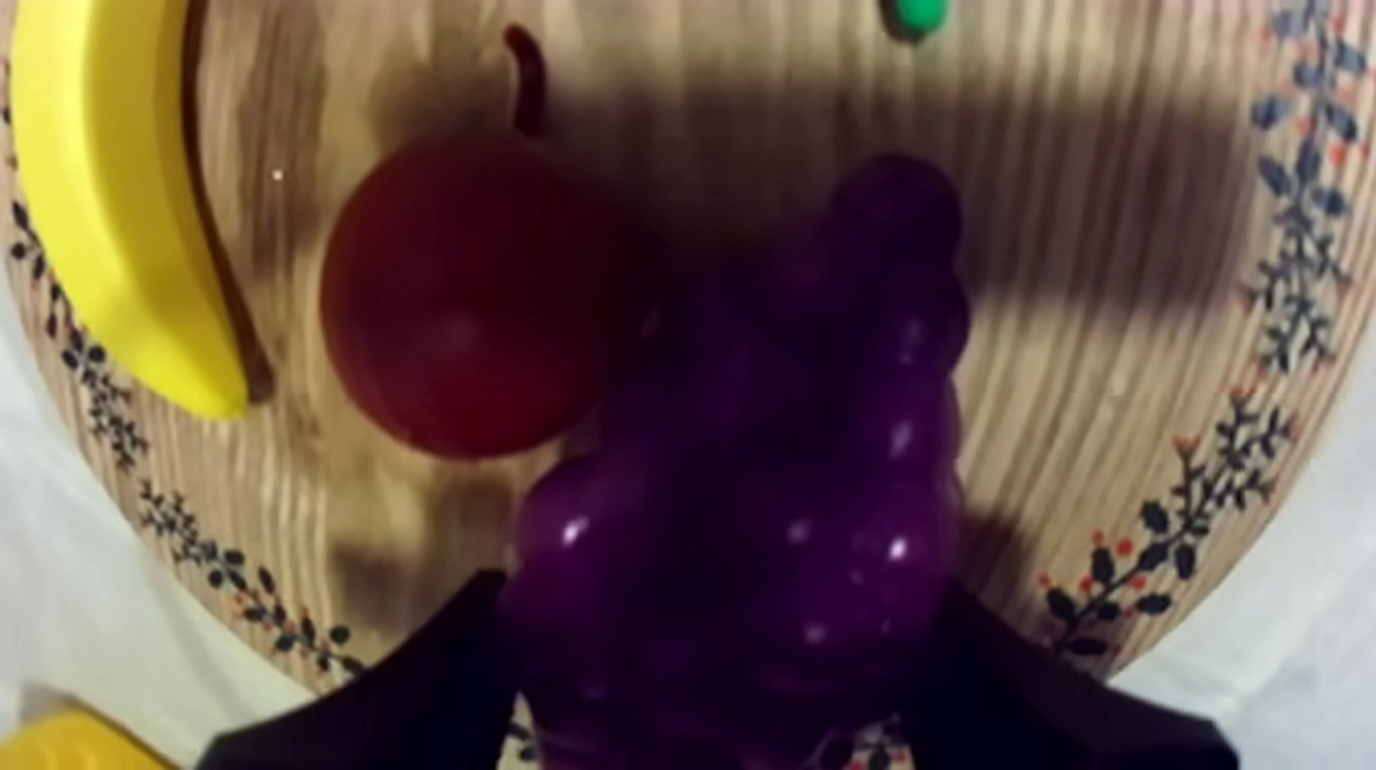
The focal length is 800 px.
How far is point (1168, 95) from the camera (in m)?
0.112
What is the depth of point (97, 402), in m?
0.176
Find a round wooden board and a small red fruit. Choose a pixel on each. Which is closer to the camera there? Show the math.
Round wooden board: at (1147, 267), depth ≈ 12.3 cm
Small red fruit: at (471, 297), depth ≈ 10.2 cm
Compare the depths: 10.2 < 12.3
Closer to the camera: small red fruit
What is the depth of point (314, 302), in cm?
15.7
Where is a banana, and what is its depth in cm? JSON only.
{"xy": [113, 183], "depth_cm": 12.1}
